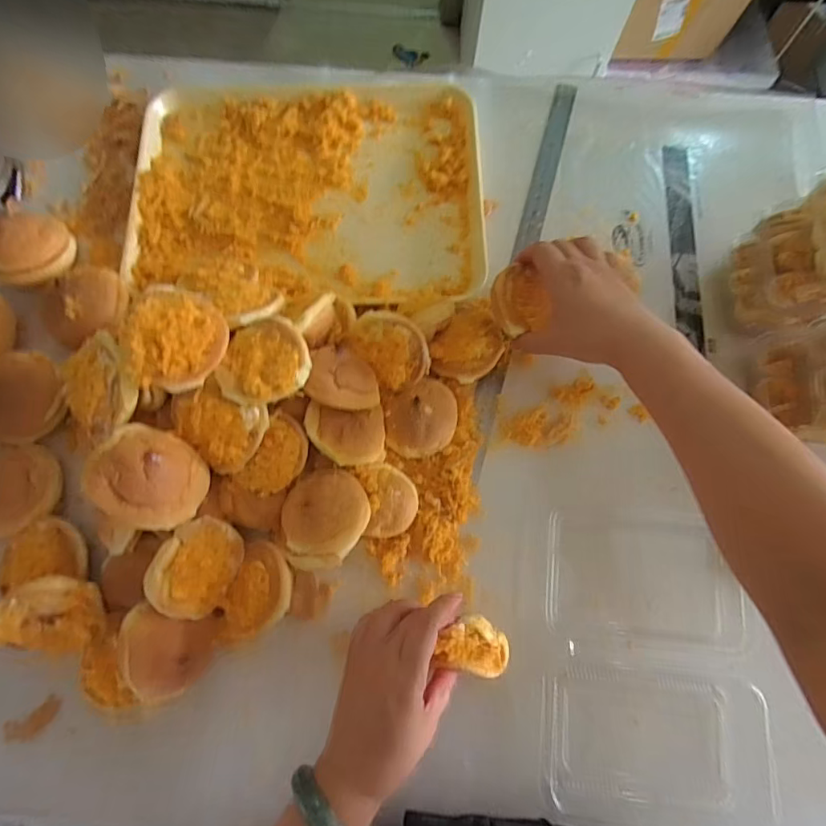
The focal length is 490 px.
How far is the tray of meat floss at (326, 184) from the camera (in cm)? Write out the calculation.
Endpoints: (129, 206), (483, 200)
Physical span ≈ 39.6 cm
Span in the image = √((483 − 129)² + (206 − 200)²) = 354 px
Depth = focal length × physical span ÷ span in the image = 490 × 39.6 ÷ 354 = 54.8 cm
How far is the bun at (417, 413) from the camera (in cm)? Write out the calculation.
Endpoints: (424, 377), (424, 458)
Physical span ≈ 7.7 cm
Span in the image = 458 − 377 = 81 px
Depth = focal length × physical span ÷ span in the image = 490 × 7.7 ÷ 81 = 46.6 cm
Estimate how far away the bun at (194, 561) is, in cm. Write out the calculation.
Endpoints: (218, 519), (170, 618)
Physical span ≈ 9.0 cm
Span in the image = √((218 − 170)² + (618 − 519)²) = 110 px
Depth = focal length × physical span ÷ span in the image = 490 × 9.0 ÷ 110 = 40.1 cm
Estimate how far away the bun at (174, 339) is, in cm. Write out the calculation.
Endpoints: (120, 338), (229, 338)
Physical span ≈ 8.7 cm
Span in the image = 229 − 120 = 109 px
Depth = focal length × physical span ÷ span in the image = 490 × 8.7 ÷ 109 = 39.1 cm
